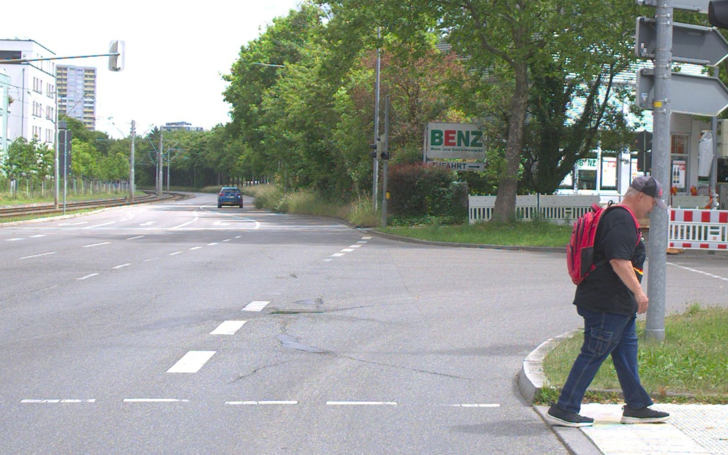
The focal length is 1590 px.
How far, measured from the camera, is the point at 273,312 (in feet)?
61.2

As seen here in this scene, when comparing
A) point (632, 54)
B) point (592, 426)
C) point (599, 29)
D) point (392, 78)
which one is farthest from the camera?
point (392, 78)

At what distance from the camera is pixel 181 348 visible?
47.6 feet

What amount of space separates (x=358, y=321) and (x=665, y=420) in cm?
768

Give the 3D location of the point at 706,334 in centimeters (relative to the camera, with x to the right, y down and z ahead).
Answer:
(337, 105, 1563)

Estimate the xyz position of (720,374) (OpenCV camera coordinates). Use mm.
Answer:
(2691, 1103, 11993)

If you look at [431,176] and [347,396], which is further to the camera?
[431,176]

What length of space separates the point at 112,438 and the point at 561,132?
44.9 metres

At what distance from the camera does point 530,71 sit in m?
46.7

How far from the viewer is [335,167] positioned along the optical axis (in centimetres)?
7541

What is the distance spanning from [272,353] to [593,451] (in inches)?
219

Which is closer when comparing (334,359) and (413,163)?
(334,359)

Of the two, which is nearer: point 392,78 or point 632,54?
point 632,54

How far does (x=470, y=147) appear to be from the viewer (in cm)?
5518

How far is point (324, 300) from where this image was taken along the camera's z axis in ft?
68.2

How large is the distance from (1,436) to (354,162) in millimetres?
61318

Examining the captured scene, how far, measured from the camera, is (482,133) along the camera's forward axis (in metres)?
55.1

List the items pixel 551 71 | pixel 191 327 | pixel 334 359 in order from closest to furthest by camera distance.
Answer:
1. pixel 334 359
2. pixel 191 327
3. pixel 551 71

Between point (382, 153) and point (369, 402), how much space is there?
48647 mm

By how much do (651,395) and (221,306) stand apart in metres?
9.71

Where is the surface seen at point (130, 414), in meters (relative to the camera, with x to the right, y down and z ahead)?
(-1.55, 1.24, 10.60)

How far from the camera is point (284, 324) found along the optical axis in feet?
56.4

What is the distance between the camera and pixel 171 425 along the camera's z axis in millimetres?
10137
